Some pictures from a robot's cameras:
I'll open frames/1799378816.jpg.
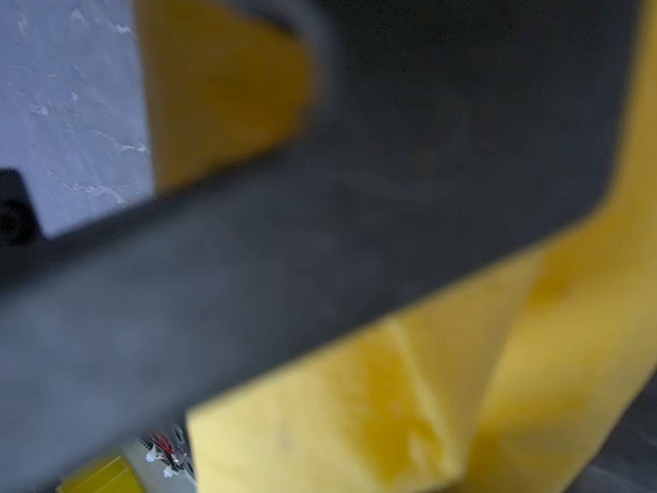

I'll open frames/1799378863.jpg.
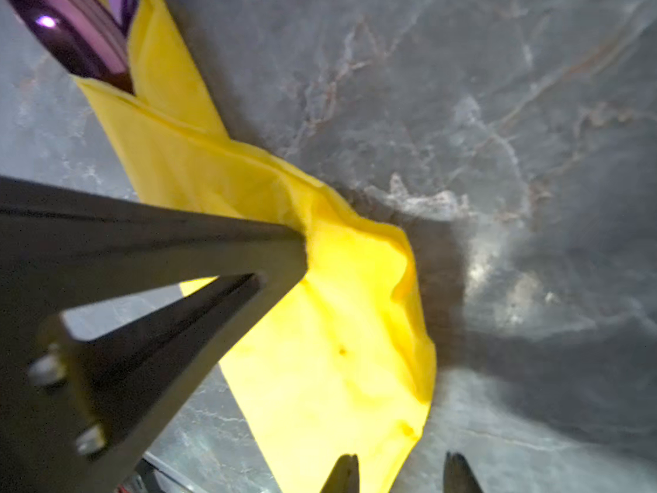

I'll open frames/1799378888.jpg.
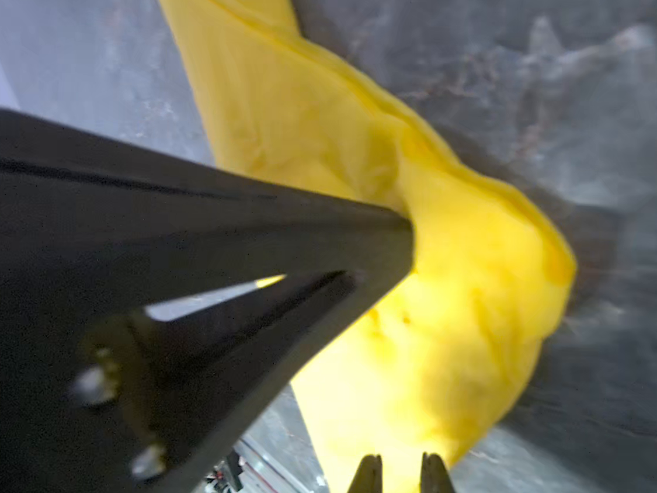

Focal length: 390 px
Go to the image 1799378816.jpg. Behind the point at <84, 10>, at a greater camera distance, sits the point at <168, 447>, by 0.176 meters.
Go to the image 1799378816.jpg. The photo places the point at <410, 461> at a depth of 0.073 meters.
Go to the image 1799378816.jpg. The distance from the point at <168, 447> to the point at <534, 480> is 0.311 meters.
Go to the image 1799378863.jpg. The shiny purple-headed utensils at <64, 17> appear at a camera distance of 0.129 meters.
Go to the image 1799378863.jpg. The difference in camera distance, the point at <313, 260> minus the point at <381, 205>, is 0.020 meters.
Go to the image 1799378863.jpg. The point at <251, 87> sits 0.119 meters from the camera.
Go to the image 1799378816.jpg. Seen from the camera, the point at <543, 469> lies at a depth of 0.069 meters.
